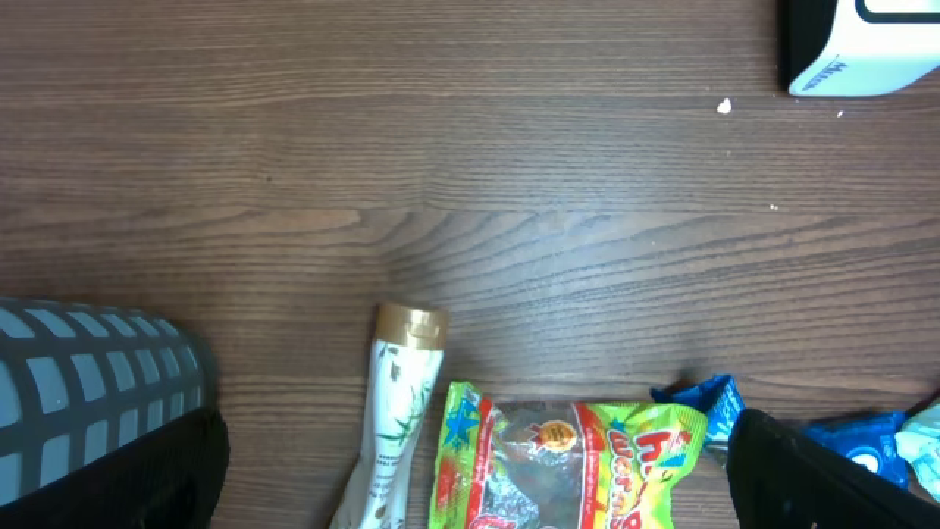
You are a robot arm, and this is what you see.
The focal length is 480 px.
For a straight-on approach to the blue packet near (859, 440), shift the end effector 26.2 cm right and 17.4 cm down.
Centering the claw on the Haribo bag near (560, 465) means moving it 5.7 cm right and 17.7 cm down.
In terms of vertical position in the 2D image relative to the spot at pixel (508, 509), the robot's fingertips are further up.
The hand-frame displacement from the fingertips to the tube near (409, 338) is 4.0 cm left, 10.1 cm down and 18.0 cm forward.
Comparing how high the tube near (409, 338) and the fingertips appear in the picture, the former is higher.
